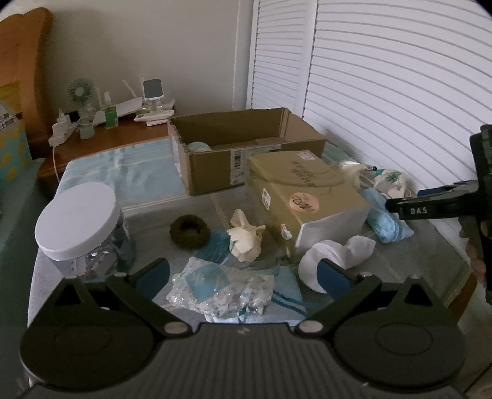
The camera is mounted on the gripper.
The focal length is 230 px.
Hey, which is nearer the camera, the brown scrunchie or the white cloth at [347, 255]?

the white cloth

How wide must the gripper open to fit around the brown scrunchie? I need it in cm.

Somewhere near 4.5cm.

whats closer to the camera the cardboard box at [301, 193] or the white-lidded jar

The white-lidded jar, by the look of it.

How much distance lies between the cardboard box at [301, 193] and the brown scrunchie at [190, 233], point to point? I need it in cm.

About 12.9cm apart.

